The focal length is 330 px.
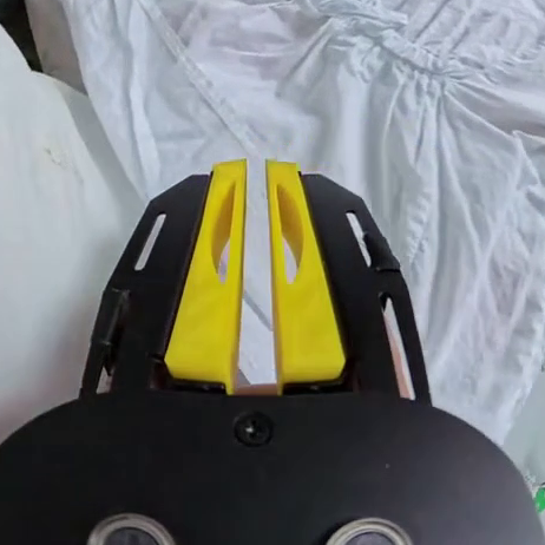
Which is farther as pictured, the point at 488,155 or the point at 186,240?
the point at 488,155

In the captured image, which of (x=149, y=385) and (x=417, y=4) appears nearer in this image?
(x=149, y=385)

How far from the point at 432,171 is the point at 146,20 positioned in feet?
0.846

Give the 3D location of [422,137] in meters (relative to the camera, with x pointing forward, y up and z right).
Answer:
(0.187, 0.079, 0.098)

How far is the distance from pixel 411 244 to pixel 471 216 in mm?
43

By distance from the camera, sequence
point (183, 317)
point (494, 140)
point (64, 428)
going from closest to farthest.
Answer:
1. point (64, 428)
2. point (183, 317)
3. point (494, 140)

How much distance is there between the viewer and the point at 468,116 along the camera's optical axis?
183 mm

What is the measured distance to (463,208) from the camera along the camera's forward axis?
18.5 cm

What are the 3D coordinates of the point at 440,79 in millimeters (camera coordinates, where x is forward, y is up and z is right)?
(184, 121, 119)

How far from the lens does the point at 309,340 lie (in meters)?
0.071

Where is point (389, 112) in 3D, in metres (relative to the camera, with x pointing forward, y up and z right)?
(0.190, 0.097, 0.079)

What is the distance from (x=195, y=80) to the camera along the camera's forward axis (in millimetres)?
207

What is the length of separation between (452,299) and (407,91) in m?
0.134

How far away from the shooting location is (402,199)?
7.50 inches

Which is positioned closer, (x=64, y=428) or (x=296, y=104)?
(x=64, y=428)

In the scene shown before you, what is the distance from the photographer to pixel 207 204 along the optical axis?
94mm

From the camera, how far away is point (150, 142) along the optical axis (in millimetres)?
209

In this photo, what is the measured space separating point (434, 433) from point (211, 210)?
7.6 centimetres

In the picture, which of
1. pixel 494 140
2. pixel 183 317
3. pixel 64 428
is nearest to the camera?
pixel 64 428

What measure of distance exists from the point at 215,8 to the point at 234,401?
0.270 metres

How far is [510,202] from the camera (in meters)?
0.182

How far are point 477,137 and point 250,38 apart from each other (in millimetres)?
176

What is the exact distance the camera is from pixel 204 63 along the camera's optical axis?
205 mm
